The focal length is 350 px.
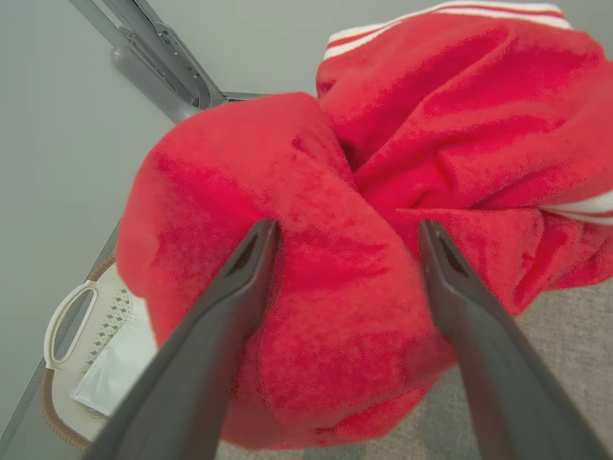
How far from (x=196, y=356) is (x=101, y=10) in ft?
2.020

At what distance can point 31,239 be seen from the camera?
1.699ft

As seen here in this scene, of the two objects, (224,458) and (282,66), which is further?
(282,66)

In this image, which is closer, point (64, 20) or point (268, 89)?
point (64, 20)

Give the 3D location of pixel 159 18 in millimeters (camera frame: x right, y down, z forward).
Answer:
(-237, -341, 557)

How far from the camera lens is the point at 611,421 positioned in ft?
0.316

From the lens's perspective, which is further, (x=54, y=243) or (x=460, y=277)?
(x=54, y=243)

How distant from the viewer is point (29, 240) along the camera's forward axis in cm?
51.7

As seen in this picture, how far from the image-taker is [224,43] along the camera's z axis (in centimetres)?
57.1

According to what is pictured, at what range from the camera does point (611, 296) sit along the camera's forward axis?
10.9cm

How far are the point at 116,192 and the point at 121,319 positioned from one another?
21.0 centimetres

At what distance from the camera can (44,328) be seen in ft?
1.862

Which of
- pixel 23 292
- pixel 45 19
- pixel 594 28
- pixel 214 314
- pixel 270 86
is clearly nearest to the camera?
pixel 214 314

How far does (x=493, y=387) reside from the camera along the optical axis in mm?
61

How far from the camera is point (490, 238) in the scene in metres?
0.099

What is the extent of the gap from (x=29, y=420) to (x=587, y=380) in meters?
0.731

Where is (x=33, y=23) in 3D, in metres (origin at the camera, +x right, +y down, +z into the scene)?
(-0.348, -0.263, 0.444)

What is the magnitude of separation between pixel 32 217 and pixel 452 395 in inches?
23.26

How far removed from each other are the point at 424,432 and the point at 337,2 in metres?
0.471

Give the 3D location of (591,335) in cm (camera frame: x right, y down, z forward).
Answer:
(9.5, 3.6, 10.7)

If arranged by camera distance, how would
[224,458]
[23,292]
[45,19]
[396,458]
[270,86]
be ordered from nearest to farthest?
[396,458], [224,458], [45,19], [23,292], [270,86]

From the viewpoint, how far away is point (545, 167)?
0.093m
